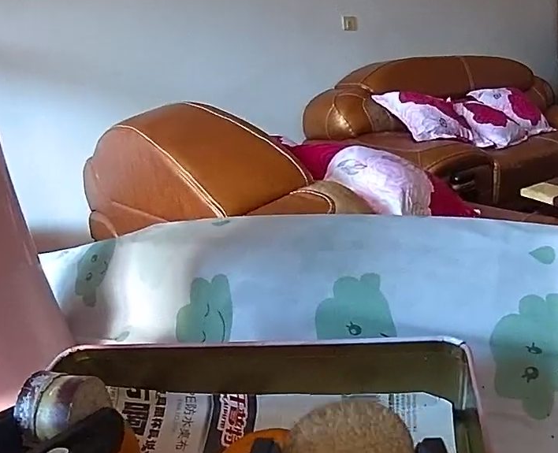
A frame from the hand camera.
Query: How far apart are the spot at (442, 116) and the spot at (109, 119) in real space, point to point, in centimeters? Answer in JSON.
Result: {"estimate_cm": 160.2}
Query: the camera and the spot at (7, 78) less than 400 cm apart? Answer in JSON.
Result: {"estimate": true}
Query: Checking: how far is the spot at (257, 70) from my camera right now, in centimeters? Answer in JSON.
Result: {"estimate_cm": 253.5}
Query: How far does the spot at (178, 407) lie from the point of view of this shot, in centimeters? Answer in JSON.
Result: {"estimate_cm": 23.2}
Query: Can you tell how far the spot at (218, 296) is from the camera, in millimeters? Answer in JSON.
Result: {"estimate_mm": 289}
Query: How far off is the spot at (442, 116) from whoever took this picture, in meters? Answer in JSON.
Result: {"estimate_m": 2.266}
